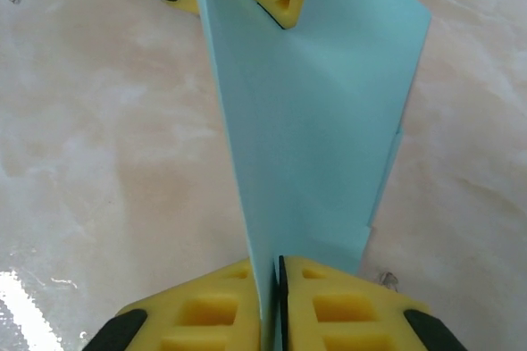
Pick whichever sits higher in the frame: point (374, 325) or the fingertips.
the fingertips

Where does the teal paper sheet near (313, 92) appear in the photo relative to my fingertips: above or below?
above

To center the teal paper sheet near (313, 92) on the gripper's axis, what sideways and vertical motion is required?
right 1.3 cm, then up 3.3 cm

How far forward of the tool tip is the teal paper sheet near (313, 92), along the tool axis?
5.2 cm

